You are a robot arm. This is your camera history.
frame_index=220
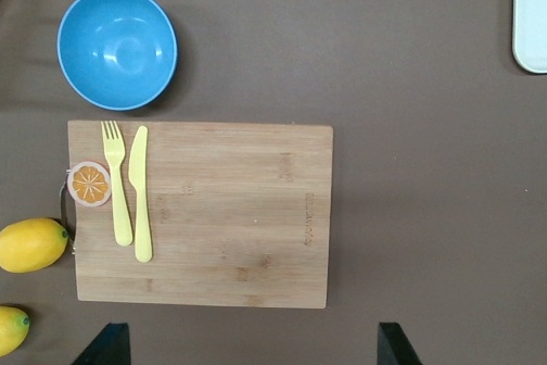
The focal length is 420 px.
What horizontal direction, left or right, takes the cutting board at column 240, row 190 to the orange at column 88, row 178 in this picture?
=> left
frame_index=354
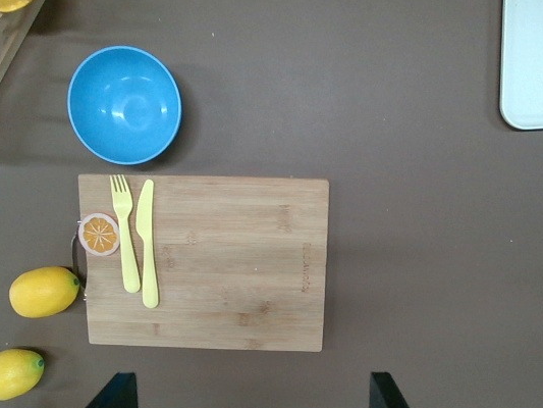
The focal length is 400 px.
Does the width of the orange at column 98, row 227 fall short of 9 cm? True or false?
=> true
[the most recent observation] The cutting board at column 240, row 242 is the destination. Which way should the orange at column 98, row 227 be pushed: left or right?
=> right
